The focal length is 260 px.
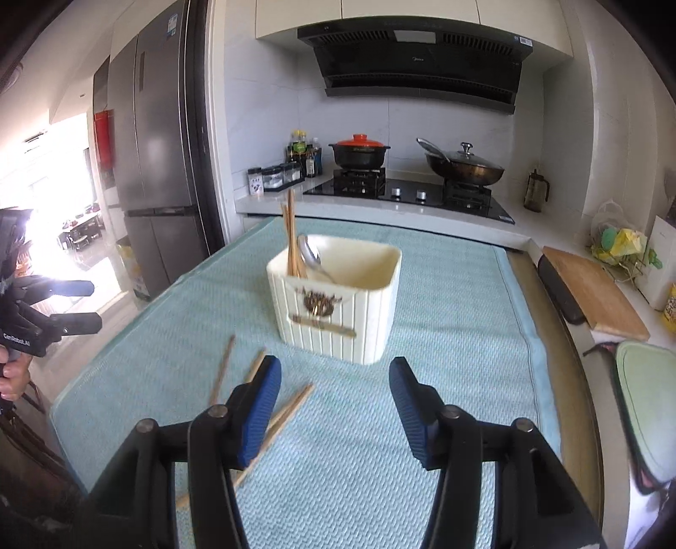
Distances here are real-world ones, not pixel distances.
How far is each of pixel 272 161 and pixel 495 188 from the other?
108.5cm

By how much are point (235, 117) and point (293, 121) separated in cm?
46.1

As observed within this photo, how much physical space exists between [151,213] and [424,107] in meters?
1.463

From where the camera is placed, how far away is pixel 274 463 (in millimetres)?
233

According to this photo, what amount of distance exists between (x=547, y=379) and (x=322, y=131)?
4.520ft

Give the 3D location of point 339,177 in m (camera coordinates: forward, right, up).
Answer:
(0.978, 0.020, 0.463)

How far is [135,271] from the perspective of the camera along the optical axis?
1.527 metres

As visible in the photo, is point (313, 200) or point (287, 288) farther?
point (313, 200)

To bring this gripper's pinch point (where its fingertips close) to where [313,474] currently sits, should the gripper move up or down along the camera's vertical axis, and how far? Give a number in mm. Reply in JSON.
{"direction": "down", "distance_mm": 157}

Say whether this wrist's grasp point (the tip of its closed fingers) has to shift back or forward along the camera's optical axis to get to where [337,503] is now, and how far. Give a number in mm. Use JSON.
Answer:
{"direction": "forward", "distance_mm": 68}

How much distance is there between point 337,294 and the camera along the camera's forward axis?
29.4cm

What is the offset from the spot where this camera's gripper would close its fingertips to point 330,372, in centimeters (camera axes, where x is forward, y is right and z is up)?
(21.1, -0.6, -7.2)

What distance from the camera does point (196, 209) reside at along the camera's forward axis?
0.922 m

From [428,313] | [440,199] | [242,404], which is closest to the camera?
[242,404]

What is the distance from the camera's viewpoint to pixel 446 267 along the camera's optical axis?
1.867ft

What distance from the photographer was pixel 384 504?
0.193 meters

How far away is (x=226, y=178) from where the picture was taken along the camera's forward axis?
83.1cm

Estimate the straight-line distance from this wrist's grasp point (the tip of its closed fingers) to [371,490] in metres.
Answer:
0.189

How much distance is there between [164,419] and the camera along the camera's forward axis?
264mm

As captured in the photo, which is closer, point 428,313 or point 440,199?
point 428,313

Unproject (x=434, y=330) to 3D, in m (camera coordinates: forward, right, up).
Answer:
(0.399, 0.164, -0.062)

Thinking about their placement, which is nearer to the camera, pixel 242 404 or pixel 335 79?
pixel 242 404

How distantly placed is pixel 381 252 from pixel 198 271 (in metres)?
0.454

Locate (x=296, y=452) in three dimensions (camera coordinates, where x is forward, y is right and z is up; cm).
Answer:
(24.6, -4.2, -17.8)

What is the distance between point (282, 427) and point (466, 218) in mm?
732

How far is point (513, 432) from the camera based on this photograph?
62 millimetres

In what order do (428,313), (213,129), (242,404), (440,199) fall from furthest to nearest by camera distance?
1. (440,199)
2. (213,129)
3. (428,313)
4. (242,404)
